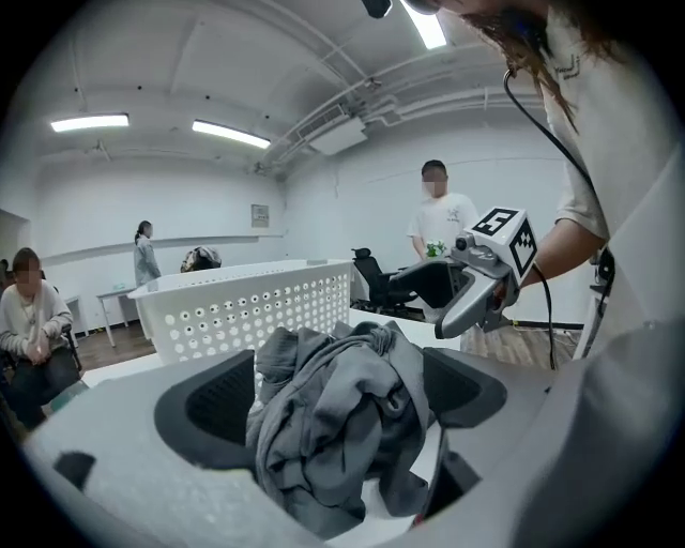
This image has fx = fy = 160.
Question: Depth comparison between the surface at (321,315) and the surface at (201,224): which is farther? Answer in a sentence.
Answer: Given the surface at (321,315) and the surface at (201,224), the farther one from the lens is the surface at (201,224).

Question: checking depth order, the surface at (386,234) or the surface at (250,285) nearer the camera? Answer in a sentence.
Answer: Of the two, the surface at (386,234) and the surface at (250,285), the one nearest the camera is the surface at (250,285).

Question: Let me know the depth of the surface at (421,313). A rough figure will do. Answer in a sentence.
Answer: Along the camera's viewing axis, the surface at (421,313) is 2.4 metres out.

Question: Camera-wise, the surface at (232,215) or the surface at (314,292), which is closer? Answer in a sentence.
Answer: Between the surface at (232,215) and the surface at (314,292), the lens is nearest to the surface at (314,292).

